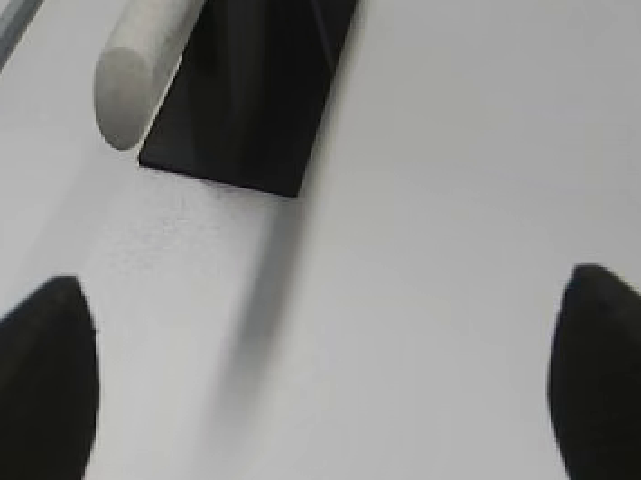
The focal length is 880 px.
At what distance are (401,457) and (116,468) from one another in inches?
4.31

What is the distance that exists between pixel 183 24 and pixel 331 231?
0.15 meters

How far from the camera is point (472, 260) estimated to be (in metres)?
0.40

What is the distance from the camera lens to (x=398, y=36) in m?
0.48

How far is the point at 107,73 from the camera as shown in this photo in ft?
0.87

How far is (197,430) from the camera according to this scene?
35.8 centimetres

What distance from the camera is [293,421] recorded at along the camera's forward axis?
0.36 meters

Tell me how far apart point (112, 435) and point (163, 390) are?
0.03m

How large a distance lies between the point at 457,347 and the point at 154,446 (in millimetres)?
130

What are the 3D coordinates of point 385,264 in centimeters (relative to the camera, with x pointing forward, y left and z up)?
(40.1, -2.9, -1.1)

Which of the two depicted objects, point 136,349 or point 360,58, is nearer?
point 136,349

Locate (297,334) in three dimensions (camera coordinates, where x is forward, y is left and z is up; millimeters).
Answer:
(381, 10, -40)

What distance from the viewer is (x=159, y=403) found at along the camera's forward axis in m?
0.36

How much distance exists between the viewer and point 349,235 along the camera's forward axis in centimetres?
40.9

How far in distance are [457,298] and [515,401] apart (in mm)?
50

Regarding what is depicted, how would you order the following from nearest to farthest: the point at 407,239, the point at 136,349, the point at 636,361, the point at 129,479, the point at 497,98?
the point at 636,361 < the point at 129,479 < the point at 136,349 < the point at 407,239 < the point at 497,98

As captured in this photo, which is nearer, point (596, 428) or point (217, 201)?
point (596, 428)

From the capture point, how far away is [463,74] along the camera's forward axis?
1.525ft

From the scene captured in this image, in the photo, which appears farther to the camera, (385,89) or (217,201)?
(385,89)

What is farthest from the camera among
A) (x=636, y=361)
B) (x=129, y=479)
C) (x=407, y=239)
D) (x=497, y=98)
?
(x=497, y=98)

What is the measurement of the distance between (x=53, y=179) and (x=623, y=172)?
0.903 feet

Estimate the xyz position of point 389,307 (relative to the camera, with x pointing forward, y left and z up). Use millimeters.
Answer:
(390, -30, -29)

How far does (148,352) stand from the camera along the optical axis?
0.38 meters
